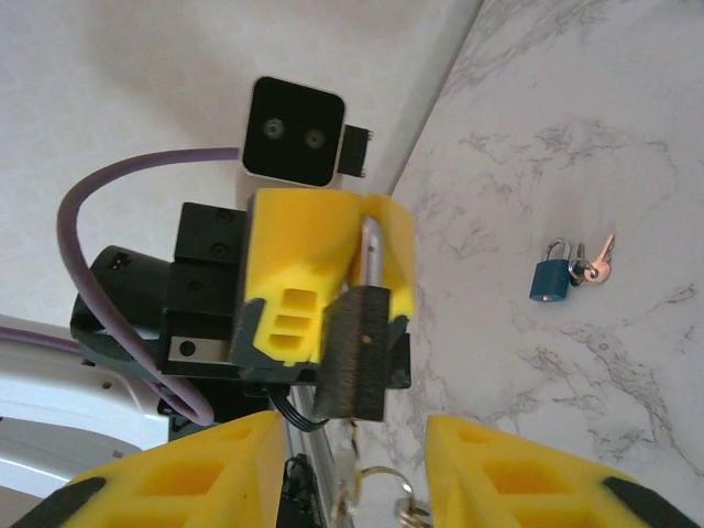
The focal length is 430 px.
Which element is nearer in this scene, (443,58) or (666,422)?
(666,422)

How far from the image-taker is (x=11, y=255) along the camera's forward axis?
0.597 m

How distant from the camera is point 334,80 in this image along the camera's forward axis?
2.161 feet

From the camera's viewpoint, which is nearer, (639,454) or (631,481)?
(631,481)

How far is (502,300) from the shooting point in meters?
0.319

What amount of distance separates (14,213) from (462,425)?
27.73 inches

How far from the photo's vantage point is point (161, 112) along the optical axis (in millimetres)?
606

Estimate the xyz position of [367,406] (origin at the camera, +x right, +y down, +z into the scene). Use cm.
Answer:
(0.3, 2.8, 8.6)

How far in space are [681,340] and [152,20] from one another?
0.677 m

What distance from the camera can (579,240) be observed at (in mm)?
273

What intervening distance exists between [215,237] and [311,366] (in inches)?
2.55

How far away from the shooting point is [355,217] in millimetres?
109

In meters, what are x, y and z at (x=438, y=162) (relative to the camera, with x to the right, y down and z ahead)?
(0.106, -0.129, 0.530)

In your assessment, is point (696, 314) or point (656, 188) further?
point (656, 188)

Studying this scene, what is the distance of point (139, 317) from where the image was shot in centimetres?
21.9

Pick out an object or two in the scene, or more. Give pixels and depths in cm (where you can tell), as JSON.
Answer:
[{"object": "blue padlock", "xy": [548, 281], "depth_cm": 26.9}, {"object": "key ring", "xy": [377, 471]}, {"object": "black padlock", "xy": [354, 352], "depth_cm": 9.0}]

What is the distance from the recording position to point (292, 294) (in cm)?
12.0

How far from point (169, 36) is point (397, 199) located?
0.384 m
